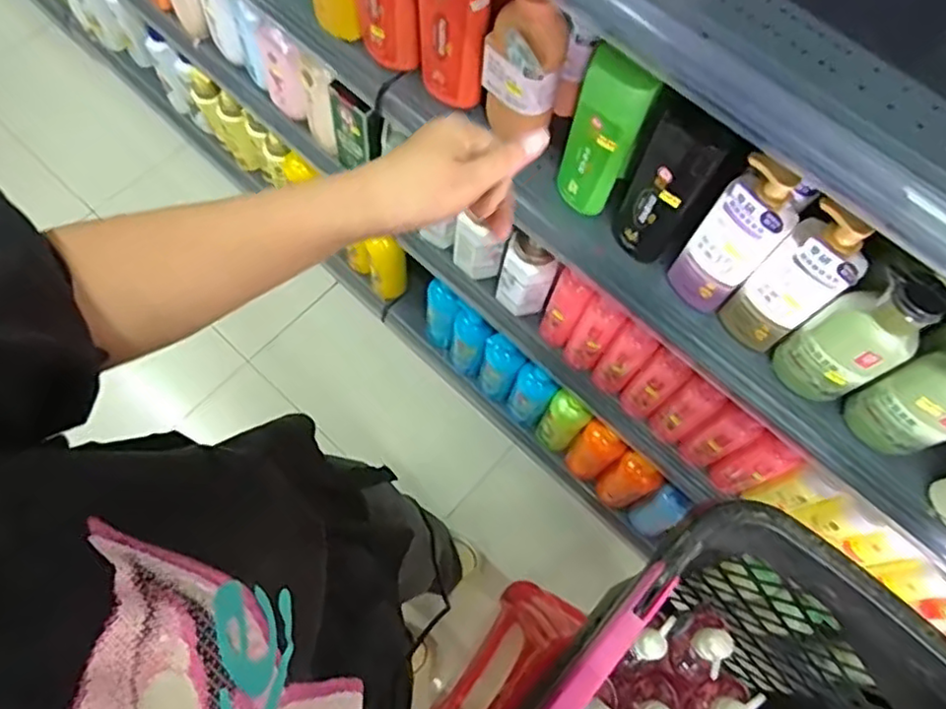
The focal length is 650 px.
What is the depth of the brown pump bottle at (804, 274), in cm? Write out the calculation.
Edges: (858, 218), (742, 345)
Real size: about 17.5 cm
Size in pixels = sqrt((858 - 742)^2 + (345 - 218)^2) = 172 px
Distance from the camera = focal length * real size / size in pixels = 650 * 17.5 / 172 = 66.1 cm
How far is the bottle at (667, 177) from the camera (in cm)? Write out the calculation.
Edges: (716, 122), (618, 243)
Real size: about 17.0 cm
Size in pixels = sqrt((716 - 618)^2 + (243 - 122)^2) = 156 px
Distance from the camera = focal length * real size / size in pixels = 650 * 17.0 / 156 = 70.8 cm
